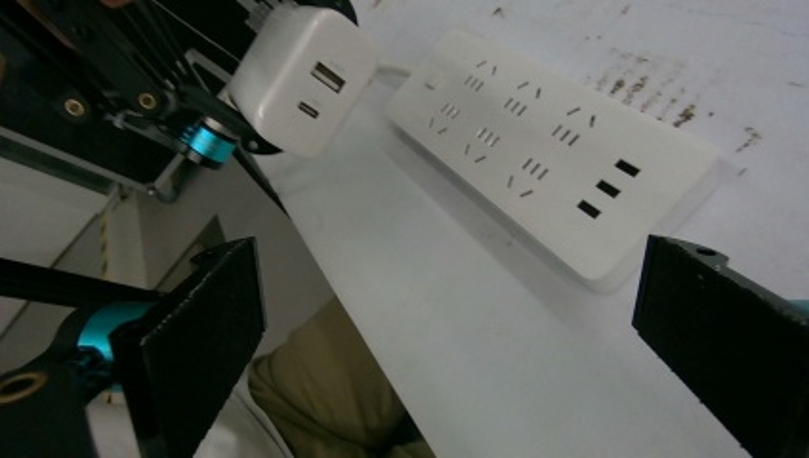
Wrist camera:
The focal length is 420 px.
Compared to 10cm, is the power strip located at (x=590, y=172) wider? no
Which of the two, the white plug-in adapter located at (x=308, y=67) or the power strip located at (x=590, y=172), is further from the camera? the power strip
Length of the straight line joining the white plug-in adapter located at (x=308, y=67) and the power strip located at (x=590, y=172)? approx. 160mm
